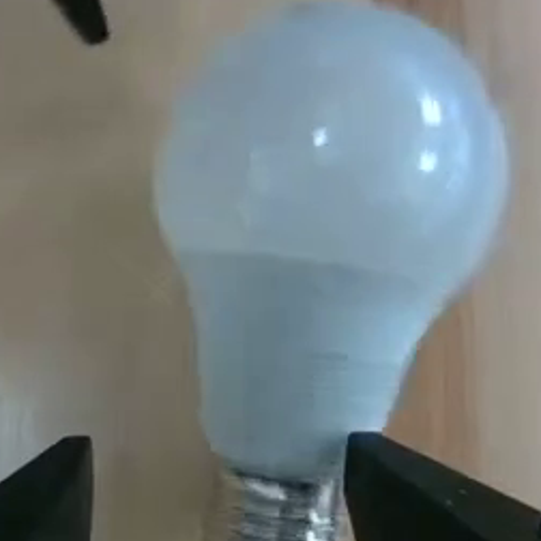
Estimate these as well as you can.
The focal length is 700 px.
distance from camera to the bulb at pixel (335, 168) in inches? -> About 4.1 inches
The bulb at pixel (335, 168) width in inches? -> About 1.9 inches
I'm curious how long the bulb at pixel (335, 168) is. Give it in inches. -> About 3.0 inches
